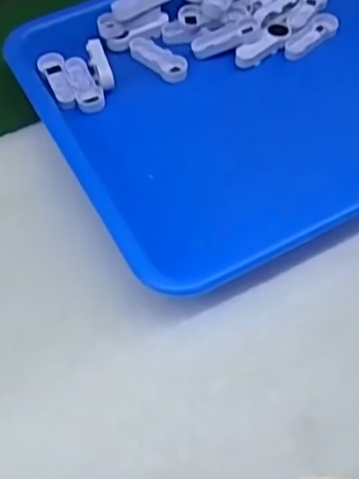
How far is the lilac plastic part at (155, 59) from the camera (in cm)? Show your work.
Edges: (128, 44), (186, 75)
Physical size ≈ 4.8 cm
Size in the image = √((186 − 128)² + (75 − 44)²) = 66 px
Focal length ≈ 640 px
Depth = focal length × physical size / size in the image = 640 × 4.8 / 66 = 46.5 cm
